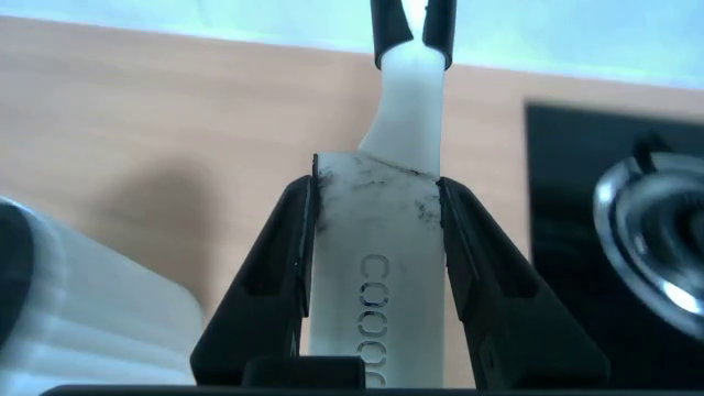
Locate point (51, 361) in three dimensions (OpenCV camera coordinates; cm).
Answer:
(-15.8, 8.7, 18.9)

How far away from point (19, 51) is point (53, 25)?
7.9 cm

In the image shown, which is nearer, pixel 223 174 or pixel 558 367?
pixel 558 367

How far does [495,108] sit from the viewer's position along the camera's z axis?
1.798ft

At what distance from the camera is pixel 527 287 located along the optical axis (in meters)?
0.085

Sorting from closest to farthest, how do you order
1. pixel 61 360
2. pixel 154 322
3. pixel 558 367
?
pixel 558 367
pixel 61 360
pixel 154 322

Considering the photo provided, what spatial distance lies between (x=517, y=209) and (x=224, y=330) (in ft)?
1.453

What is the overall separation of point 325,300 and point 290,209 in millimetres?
30

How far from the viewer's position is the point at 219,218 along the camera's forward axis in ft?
1.495

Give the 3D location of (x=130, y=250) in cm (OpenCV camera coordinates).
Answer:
(-26.9, 6.5, 43.8)

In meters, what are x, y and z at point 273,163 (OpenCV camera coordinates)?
(-0.109, -0.046, 0.501)

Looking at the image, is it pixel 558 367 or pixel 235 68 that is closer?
pixel 558 367

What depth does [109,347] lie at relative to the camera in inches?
8.96

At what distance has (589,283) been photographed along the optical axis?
1.297ft

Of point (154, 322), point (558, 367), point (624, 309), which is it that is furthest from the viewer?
point (624, 309)

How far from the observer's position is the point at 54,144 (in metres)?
0.544

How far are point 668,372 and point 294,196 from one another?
0.430 m

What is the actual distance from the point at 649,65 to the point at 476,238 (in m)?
0.603

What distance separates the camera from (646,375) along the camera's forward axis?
34.6 centimetres

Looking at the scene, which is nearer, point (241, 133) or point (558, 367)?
point (558, 367)

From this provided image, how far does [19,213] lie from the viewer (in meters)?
0.227

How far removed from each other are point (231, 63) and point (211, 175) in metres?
0.240

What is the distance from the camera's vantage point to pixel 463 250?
0.319 feet
